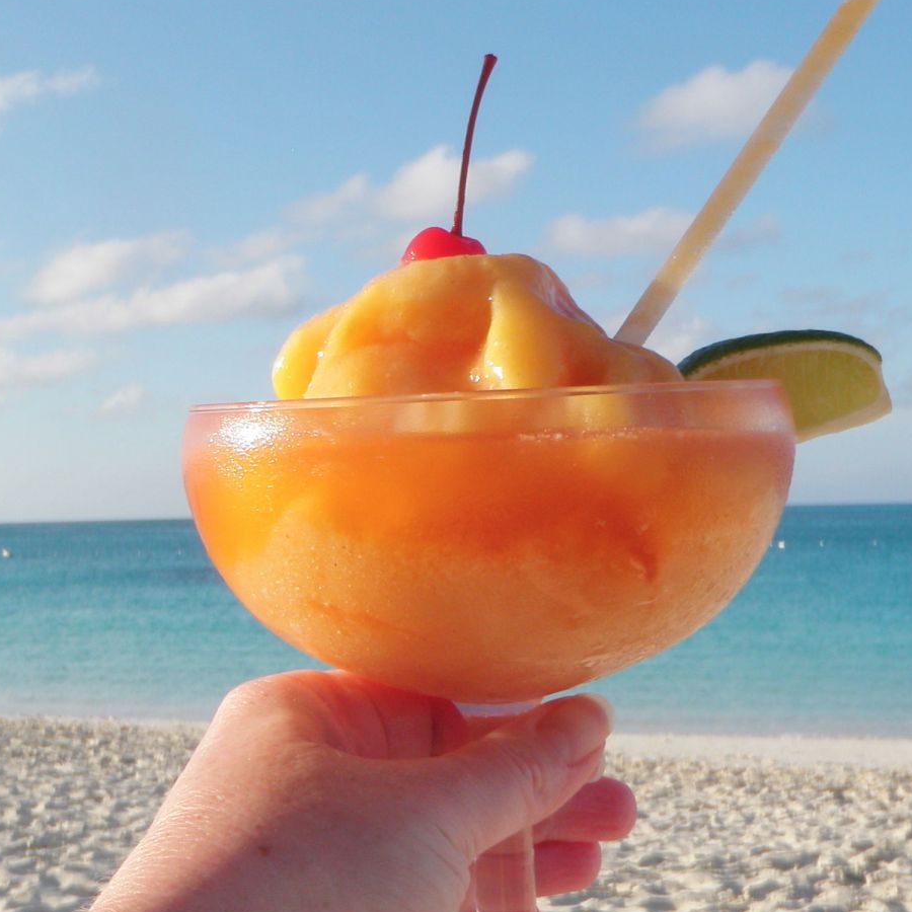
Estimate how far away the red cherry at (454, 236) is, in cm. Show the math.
Endpoints: (490, 53), (401, 266)
Physical span: about 4.2 cm
Apparent span = sqrt((490 - 401)^2 + (266 - 53)^2) = 231 px
Focal length: about 1550 px
Depth = focal length * physical span / apparent span = 1550 * 4.2 / 231 = 28.2 cm
